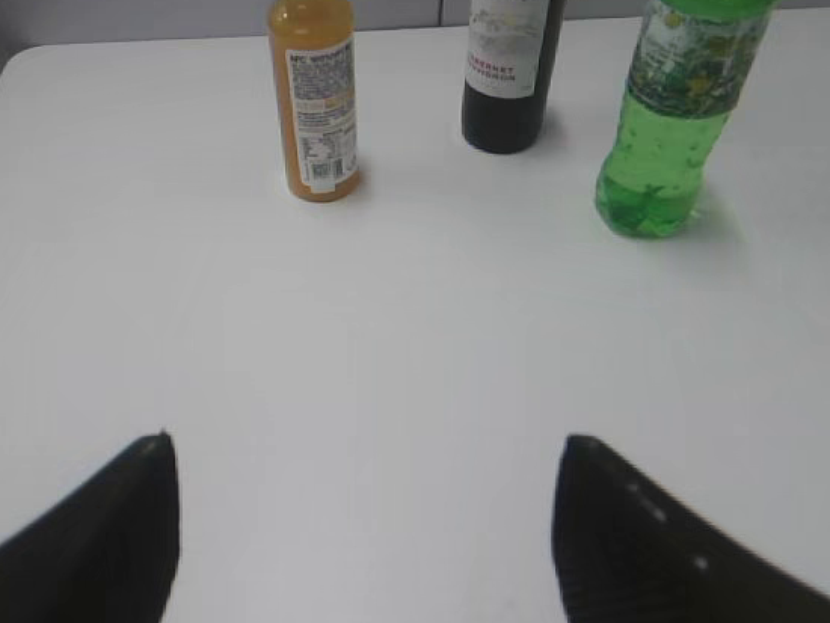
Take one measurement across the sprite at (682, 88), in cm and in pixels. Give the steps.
Physical size: about 6.0 cm
Opposite edges: (628, 73), (735, 103)
Size in the image = sqrt((735 - 628)^2 + (103 - 73)^2) = 111 px
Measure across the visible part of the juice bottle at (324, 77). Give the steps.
Physical size: about 5.1 cm
Opposite edges: (275, 79), (355, 76)
Size in the image = sqrt((355 - 275)^2 + (79 - 76)^2) = 80 px
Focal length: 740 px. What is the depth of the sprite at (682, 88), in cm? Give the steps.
Distance = focal length * physical size / size in the image = 740 * 6.0 / 111 = 40.0 cm
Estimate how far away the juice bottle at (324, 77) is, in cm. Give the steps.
Distance = focal length * physical size / size in the image = 740 * 5.1 / 80 = 47.2 cm
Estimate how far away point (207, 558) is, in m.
0.36
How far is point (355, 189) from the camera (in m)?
0.55
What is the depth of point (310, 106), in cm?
47.4
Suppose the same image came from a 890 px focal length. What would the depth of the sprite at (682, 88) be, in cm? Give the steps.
Distance = focal length * physical size / size in the image = 890 * 6.0 / 111 = 48.1 cm
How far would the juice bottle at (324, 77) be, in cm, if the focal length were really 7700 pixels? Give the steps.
Distance = focal length * physical size / size in the image = 7700 * 5.1 / 80 = 490.9 cm
